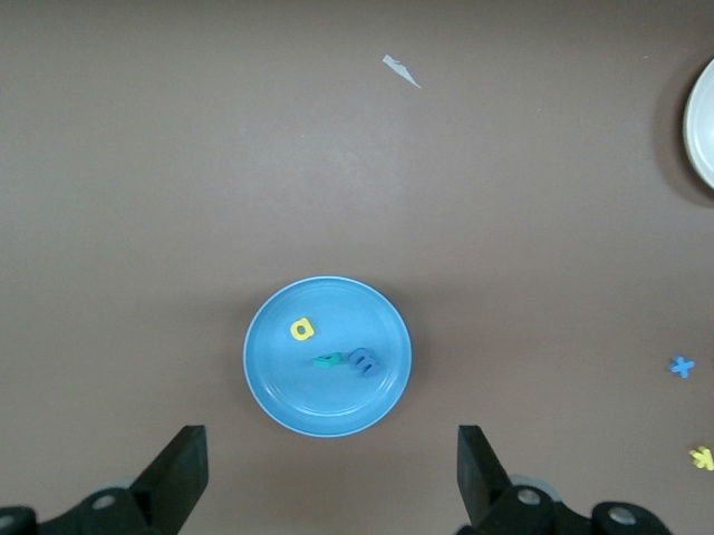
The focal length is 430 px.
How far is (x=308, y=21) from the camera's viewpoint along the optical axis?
48.9 cm

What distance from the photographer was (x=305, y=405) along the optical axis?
531 mm

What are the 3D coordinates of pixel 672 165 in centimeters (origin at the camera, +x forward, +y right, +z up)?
(53.2, 38.7, 13.3)

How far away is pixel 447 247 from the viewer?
52.8 centimetres

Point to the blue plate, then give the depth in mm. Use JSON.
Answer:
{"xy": [318, 396], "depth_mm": 533}

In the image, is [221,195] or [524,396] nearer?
[221,195]

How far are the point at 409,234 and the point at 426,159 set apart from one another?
0.091 m

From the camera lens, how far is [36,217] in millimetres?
498

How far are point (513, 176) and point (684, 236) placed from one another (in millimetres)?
237

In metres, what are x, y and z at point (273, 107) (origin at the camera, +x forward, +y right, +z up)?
(0.498, -0.100, 0.191)

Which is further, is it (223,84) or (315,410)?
(315,410)

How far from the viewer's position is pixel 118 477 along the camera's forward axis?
1.768 feet

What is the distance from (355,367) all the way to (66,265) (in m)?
0.364

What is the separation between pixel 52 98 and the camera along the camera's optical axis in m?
0.484

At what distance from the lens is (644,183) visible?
0.532 metres

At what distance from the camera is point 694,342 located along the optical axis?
0.561m

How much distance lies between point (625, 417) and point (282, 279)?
0.484 meters

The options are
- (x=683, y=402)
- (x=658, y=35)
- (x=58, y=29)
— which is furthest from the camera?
(x=683, y=402)
